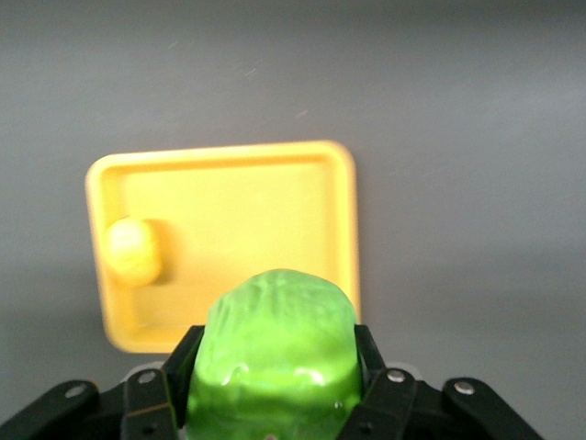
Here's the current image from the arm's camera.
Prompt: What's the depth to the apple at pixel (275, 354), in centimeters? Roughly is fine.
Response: Approx. 12 cm

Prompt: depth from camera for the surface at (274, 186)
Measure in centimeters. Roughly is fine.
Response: Approx. 45 cm

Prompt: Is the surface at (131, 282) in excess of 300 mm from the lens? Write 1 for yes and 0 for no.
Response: 1

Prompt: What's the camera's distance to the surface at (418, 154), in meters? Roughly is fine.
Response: Approx. 0.43 m

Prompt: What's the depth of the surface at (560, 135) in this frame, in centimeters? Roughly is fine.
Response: Approx. 41 cm

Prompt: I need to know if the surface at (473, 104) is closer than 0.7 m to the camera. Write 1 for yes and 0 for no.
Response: 1

